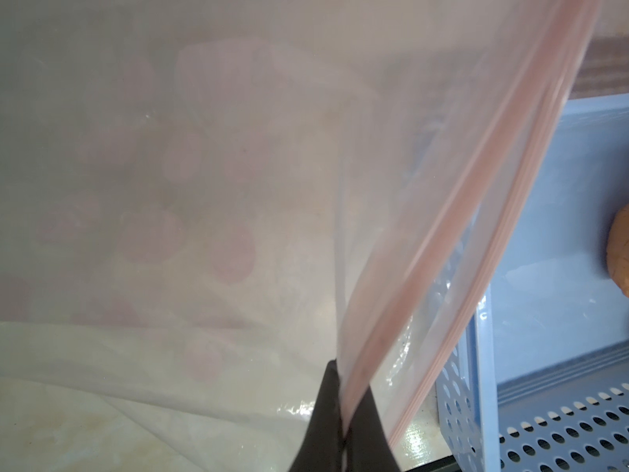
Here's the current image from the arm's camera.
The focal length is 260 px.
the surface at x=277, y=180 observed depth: 18.7 centimetres
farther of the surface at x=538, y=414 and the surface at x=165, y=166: The surface at x=538, y=414
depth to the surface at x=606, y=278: 23.2 centimetres
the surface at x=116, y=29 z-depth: 16.5 centimetres
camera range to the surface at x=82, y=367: 19.4 centimetres
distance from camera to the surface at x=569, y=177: 21.0 centimetres
